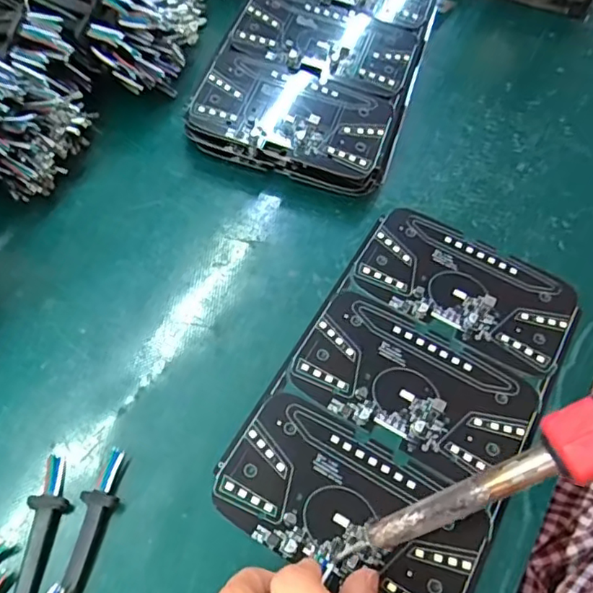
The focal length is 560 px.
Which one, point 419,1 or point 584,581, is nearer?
point 584,581

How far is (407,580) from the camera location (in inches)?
10.78

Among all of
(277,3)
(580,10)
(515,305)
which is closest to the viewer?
(515,305)

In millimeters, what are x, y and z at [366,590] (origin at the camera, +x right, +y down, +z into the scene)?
(32, 134, 254)

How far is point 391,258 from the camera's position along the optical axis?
0.374 meters

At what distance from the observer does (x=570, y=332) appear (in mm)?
361

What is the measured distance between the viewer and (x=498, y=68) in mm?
484

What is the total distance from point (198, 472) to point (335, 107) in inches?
10.26

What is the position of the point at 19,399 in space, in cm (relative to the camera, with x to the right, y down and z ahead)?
(-15.4, 5.7, 29.8)

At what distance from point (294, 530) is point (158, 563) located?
0.069 metres

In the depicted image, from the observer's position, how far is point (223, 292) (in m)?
0.348

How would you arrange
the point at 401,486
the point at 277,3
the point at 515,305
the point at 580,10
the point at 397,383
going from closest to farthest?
1. the point at 401,486
2. the point at 397,383
3. the point at 515,305
4. the point at 277,3
5. the point at 580,10

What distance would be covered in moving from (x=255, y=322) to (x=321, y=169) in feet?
0.374

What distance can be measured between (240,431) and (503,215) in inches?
9.34

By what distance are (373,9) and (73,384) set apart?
14.38 inches

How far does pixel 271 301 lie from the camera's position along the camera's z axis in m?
0.349

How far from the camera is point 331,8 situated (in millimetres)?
451

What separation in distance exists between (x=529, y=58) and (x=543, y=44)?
0.93 inches

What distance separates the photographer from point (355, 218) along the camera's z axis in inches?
15.39

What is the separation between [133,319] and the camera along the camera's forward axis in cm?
33.1

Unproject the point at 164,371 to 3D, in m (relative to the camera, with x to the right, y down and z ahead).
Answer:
(-0.076, 0.043, 0.316)

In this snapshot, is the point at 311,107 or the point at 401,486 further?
the point at 311,107
